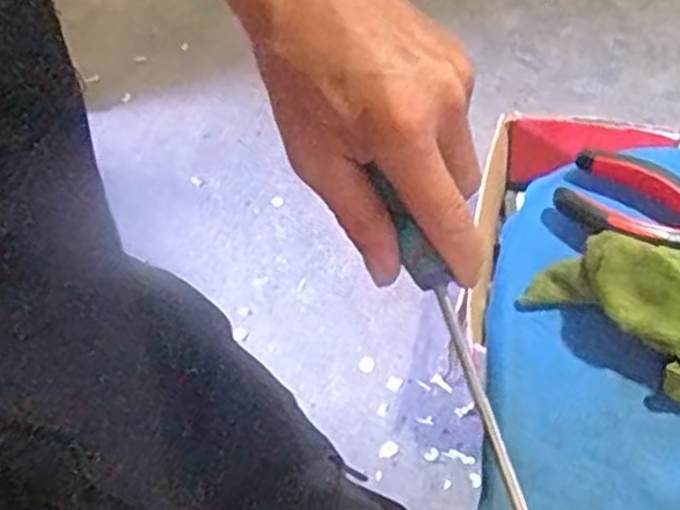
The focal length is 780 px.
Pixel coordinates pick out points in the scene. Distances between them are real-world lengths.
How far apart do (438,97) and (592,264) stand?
0.471 ft

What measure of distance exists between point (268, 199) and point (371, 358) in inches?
13.72

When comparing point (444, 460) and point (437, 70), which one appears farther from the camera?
point (444, 460)

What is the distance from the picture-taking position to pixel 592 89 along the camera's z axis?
133.6 centimetres

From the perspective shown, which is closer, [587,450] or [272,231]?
[587,450]

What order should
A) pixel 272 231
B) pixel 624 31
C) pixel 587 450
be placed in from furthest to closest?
pixel 624 31 > pixel 272 231 > pixel 587 450

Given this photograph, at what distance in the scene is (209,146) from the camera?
1.372 metres

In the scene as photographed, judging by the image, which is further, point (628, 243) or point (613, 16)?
point (613, 16)

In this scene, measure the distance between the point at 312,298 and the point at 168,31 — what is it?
75.0 centimetres

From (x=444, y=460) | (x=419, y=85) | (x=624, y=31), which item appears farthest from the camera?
(x=624, y=31)

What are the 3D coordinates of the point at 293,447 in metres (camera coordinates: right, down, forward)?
(-0.026, 0.112, 0.459)

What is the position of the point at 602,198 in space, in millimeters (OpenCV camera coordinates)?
(154, -33, 446)

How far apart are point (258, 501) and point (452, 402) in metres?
0.681

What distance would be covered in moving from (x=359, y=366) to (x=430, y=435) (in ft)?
0.462

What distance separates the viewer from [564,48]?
1394 millimetres

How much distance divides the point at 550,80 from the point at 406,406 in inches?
26.35

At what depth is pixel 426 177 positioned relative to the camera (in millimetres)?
310

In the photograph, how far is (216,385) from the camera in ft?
1.496

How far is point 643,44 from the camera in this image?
1.399 metres

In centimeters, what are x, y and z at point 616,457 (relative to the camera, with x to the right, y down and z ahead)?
(13.4, 9.8, 37.2)

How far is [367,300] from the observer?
1.188 metres

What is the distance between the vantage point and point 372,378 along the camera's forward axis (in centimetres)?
110.0

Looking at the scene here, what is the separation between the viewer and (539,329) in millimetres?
414
